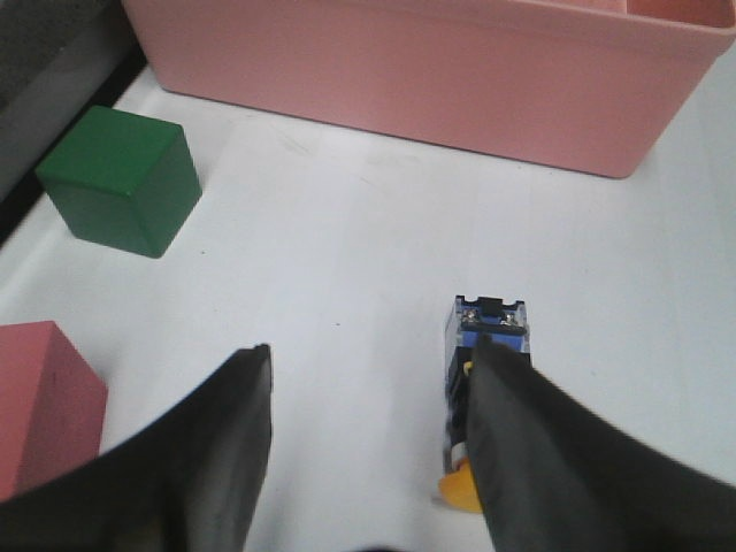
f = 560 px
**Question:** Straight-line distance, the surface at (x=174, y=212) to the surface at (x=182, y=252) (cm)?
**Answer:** 2.1 cm

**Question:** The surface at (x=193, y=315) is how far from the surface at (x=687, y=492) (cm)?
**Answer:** 23.5 cm

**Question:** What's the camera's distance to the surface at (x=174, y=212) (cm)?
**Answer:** 28.5 cm

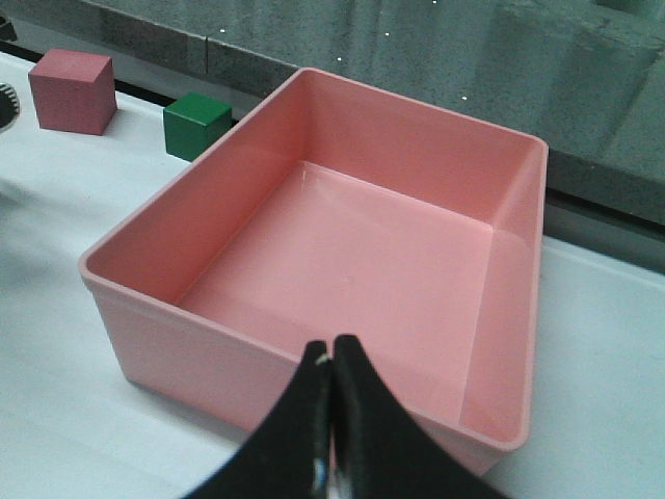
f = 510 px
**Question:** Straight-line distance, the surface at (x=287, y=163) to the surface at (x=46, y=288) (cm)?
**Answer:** 24.0 cm

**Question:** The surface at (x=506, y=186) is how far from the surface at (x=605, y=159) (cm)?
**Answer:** 8.8 cm

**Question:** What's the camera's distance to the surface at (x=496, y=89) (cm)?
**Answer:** 55.5 cm

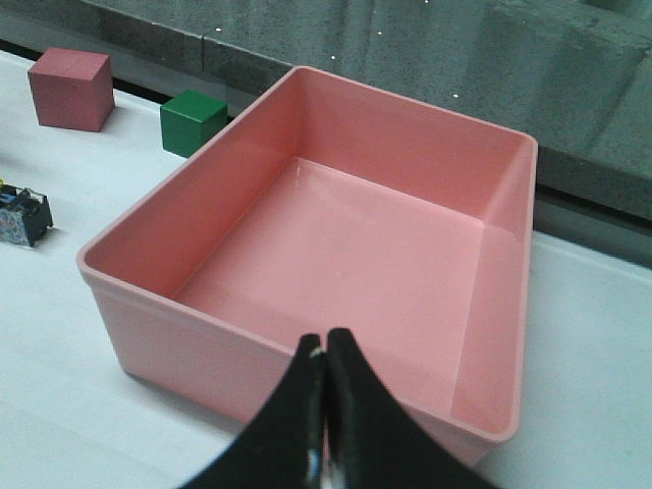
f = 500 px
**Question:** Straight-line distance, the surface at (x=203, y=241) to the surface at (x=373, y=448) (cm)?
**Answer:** 34.3 cm

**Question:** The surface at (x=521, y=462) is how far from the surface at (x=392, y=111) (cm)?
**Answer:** 31.0 cm

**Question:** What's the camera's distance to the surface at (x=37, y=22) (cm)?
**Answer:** 58.9 cm

